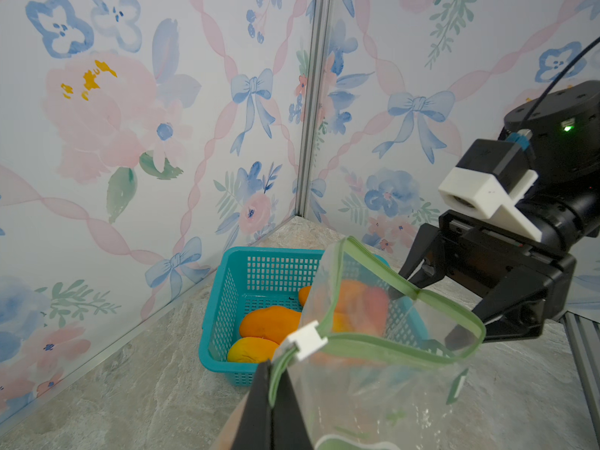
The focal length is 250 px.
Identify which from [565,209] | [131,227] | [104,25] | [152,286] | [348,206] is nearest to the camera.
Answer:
[565,209]

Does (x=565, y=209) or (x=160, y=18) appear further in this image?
(x=160, y=18)

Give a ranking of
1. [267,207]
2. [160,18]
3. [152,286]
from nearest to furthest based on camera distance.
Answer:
[160,18] → [152,286] → [267,207]

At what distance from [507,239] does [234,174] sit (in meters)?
0.522

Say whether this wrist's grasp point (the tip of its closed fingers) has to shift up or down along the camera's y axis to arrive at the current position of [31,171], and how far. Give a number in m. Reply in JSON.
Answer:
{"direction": "up", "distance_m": 0.117}

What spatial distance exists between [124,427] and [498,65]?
915 mm

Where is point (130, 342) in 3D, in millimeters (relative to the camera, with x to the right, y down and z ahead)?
(-323, 208, 441)

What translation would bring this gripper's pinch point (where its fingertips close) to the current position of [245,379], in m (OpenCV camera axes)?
(-0.077, 0.175, 0.289)

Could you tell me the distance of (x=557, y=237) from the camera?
23.6cm

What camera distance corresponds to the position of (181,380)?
0.401 meters

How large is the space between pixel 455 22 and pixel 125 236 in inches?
30.73

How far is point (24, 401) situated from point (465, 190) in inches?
25.13

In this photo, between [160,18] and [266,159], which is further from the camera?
[266,159]

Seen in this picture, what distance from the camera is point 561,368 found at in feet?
1.757

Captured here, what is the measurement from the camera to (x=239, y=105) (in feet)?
1.830

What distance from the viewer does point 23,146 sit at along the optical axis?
0.891 feet

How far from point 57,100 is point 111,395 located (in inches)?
16.22

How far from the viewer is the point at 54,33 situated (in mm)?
271

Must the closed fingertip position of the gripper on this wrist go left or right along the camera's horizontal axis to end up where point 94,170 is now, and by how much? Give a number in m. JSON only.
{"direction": "left", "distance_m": 0.298}

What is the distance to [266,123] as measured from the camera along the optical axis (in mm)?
651

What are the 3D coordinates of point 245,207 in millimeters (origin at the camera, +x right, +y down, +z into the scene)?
(-156, -45, 687)

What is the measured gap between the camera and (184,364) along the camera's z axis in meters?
0.425

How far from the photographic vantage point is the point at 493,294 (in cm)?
21.7

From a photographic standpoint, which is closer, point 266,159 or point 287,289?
point 287,289

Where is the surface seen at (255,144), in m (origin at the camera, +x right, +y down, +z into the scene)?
(-0.118, -0.194, 0.645)

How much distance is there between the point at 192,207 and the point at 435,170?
61.4cm

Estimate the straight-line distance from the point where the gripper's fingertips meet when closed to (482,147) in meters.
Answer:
0.207
